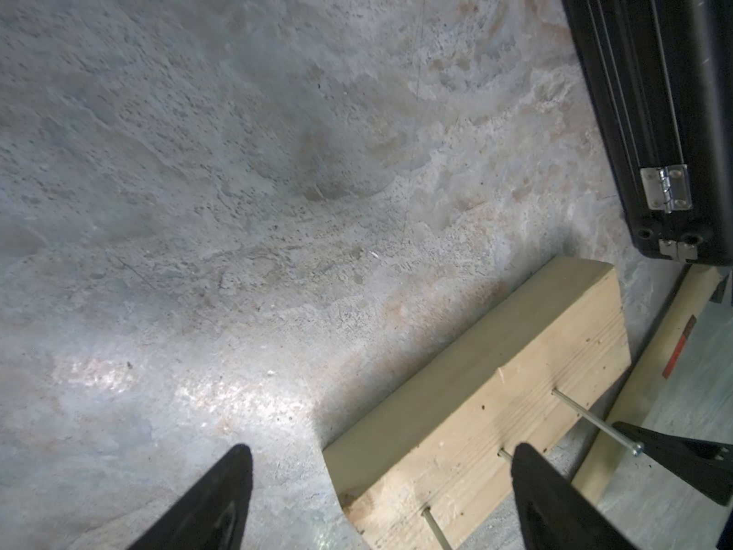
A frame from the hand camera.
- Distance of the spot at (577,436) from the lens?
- ~26.0 centimeters.
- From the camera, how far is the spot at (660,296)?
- ~27.6 centimeters.
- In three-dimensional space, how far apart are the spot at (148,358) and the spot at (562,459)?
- ~31.3 centimeters.
